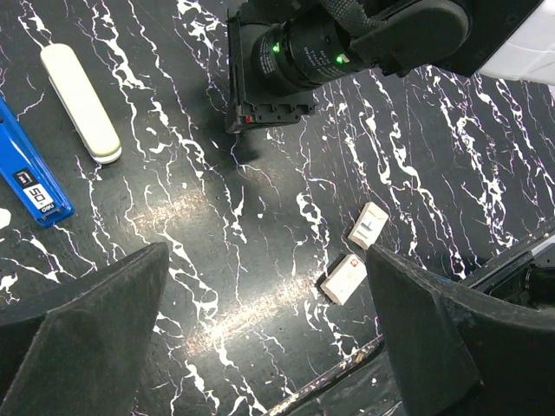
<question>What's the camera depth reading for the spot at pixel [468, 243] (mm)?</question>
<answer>Estimated at 498 mm.</answer>
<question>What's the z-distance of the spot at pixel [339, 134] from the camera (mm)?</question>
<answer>Roughly 447 mm.</answer>
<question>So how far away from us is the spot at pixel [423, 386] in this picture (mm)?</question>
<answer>Its depth is about 93 mm.</answer>
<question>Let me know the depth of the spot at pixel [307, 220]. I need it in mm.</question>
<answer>Looks like 412 mm.</answer>
